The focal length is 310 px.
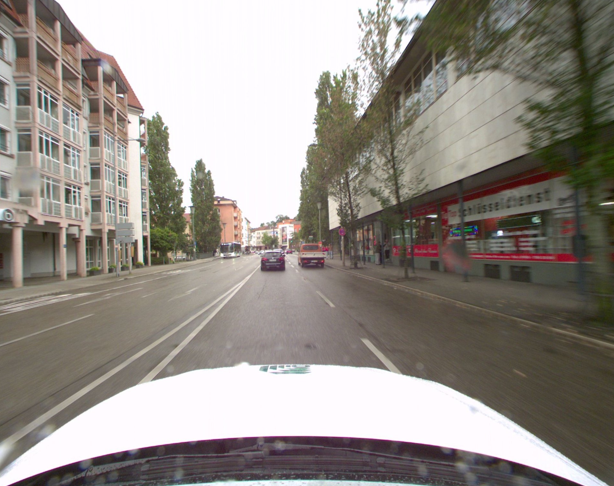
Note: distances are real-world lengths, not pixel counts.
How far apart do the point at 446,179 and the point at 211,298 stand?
9.97m

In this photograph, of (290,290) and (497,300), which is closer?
(497,300)

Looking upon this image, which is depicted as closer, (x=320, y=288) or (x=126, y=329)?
(x=126, y=329)

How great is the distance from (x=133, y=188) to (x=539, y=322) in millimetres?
37886

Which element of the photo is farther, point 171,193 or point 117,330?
point 171,193

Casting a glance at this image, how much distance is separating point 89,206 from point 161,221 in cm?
2598

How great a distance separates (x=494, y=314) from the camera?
7044 millimetres

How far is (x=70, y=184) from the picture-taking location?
20.8 meters

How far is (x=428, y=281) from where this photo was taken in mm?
12691

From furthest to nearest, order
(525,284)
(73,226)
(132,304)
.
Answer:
(73,226) > (525,284) > (132,304)

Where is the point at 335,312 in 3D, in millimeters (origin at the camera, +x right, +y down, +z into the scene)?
(655, 1691, 7766)

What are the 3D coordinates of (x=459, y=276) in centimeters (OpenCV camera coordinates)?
(645, 142, 1403)

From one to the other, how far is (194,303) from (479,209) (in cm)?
1184

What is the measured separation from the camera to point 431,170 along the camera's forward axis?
1392 centimetres

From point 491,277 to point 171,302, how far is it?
12065mm

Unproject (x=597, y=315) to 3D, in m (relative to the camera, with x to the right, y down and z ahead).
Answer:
(4.98, 1.24, 5.86)

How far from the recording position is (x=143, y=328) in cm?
629

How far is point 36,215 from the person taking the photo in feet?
57.3

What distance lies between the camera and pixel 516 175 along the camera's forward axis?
1163 centimetres

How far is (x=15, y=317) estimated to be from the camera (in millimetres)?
8345

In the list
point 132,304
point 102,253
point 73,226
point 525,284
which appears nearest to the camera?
point 132,304

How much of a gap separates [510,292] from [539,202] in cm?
348

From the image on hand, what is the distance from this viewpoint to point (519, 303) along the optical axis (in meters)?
7.73
